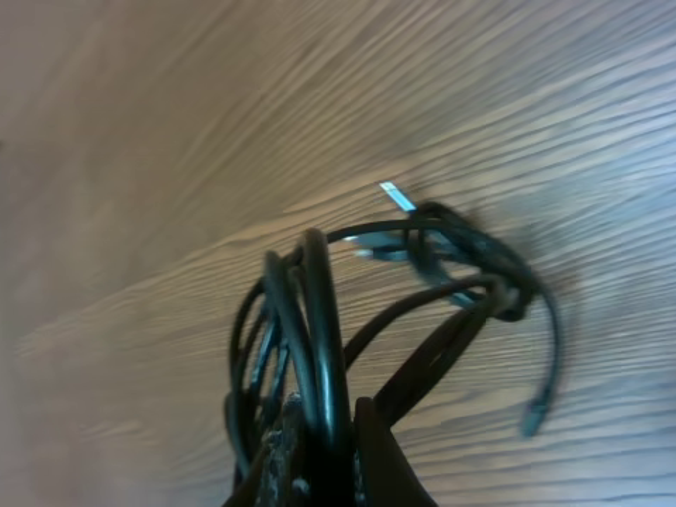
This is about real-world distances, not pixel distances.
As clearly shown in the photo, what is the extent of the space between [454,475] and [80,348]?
0.59 meters

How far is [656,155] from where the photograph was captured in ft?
0.73

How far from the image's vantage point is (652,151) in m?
0.22

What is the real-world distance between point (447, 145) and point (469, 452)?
197 mm

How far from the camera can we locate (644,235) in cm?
22.6

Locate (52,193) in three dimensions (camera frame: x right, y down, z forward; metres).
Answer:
(-0.452, -0.095, 0.728)

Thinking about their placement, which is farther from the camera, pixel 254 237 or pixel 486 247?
pixel 254 237

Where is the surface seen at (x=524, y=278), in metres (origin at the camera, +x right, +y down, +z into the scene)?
(0.108, 0.014, 0.262)

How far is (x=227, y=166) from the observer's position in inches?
17.36

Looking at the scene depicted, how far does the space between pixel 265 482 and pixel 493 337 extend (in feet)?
0.79

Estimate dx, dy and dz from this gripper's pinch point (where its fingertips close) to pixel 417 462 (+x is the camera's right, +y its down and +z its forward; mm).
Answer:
(53, 110, 219)

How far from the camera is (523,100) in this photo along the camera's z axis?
0.860 feet

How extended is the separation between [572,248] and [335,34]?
23.5 centimetres

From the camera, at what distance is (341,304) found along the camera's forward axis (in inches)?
13.95

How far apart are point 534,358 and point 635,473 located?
73mm

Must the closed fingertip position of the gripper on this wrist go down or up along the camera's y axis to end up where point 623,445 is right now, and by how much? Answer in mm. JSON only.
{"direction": "down", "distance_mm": 66}

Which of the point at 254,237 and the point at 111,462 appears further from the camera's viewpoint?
the point at 111,462

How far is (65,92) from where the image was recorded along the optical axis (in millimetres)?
686

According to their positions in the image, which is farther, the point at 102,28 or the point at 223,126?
the point at 102,28

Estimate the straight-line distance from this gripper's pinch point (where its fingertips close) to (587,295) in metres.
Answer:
0.20

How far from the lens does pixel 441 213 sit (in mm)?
296

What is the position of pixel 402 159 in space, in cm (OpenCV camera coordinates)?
(4.5, -6.5, 31.6)

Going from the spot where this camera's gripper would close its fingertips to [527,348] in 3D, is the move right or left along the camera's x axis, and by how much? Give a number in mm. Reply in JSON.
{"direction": "right", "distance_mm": 109}

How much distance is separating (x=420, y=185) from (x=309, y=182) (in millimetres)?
103

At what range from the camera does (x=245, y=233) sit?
42.5cm

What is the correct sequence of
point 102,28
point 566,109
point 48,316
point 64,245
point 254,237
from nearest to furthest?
point 566,109 < point 254,237 < point 102,28 < point 64,245 < point 48,316

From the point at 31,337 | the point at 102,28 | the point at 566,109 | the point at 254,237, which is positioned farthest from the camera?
the point at 31,337
